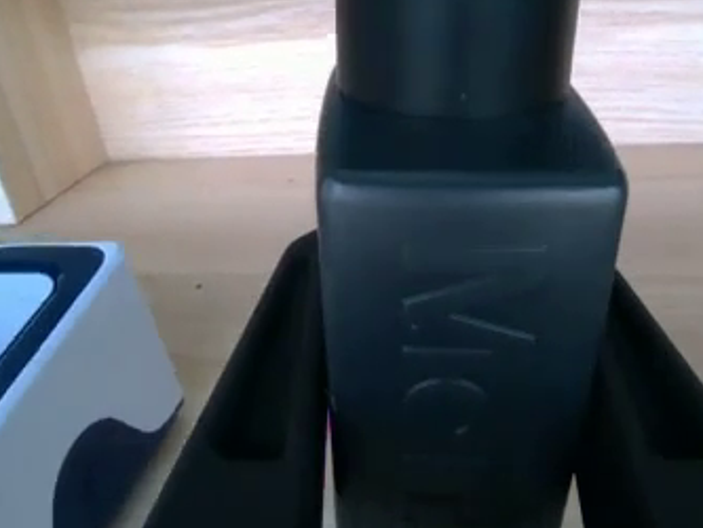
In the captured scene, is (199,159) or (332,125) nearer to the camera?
(332,125)

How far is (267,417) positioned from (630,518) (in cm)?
4.4

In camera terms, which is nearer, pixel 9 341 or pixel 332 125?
pixel 332 125

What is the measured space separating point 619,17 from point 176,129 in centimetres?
29.4

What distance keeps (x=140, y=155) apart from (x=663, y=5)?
35.3 cm

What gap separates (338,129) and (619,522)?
56 millimetres

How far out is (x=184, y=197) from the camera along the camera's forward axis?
42.9 centimetres

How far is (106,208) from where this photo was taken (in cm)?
43.3

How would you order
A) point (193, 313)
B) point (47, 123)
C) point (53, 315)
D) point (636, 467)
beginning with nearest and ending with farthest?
point (636, 467)
point (53, 315)
point (193, 313)
point (47, 123)

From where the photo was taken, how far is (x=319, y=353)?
96mm

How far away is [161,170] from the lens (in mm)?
477

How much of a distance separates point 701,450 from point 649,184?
0.305 m

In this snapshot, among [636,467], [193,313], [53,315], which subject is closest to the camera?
[636,467]

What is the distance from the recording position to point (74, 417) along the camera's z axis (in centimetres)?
18.3

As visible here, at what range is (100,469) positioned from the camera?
0.195 m

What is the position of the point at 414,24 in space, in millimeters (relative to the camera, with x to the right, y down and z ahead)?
(7, -27, 78)

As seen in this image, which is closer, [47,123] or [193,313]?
[193,313]

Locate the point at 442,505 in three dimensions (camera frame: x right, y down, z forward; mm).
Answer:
(13, 34, 95)

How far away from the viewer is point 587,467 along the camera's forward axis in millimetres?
91

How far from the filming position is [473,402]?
0.086m

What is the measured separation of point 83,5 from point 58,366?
35.7 centimetres

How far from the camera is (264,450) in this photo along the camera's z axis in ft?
0.270

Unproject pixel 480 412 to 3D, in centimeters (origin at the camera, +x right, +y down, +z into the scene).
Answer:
(1.7, 1.9, 8.7)
